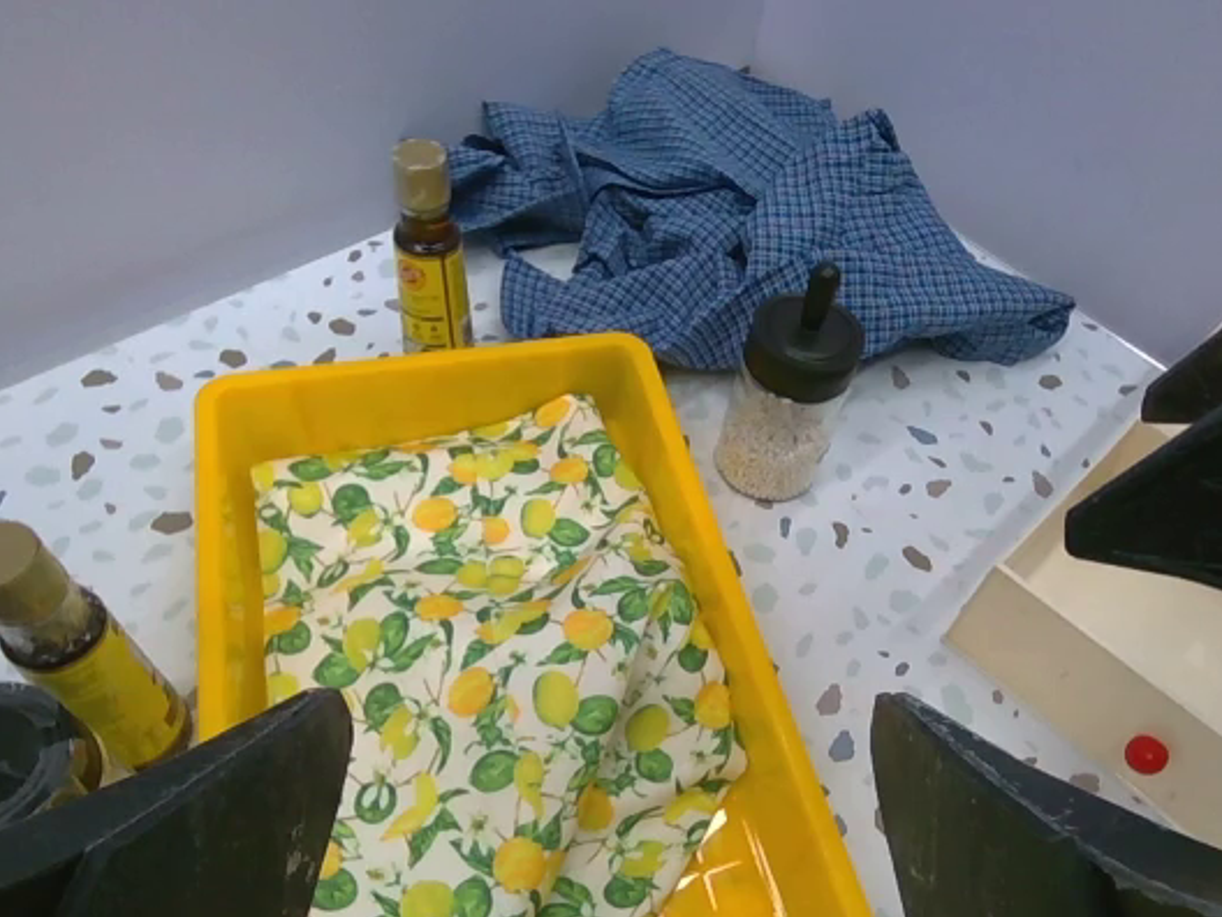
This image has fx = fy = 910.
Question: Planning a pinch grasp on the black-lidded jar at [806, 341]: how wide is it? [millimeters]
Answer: Around 57 mm, I'd say.

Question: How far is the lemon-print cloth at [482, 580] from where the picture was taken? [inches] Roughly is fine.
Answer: About 18 in.

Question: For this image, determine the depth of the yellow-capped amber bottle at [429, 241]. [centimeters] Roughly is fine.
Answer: That's 48 cm.

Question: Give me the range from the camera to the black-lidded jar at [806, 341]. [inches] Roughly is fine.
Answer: Its depth is about 18 in.

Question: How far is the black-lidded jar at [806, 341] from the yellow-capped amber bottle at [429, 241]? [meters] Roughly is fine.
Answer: Roughly 0.21 m in a straight line.

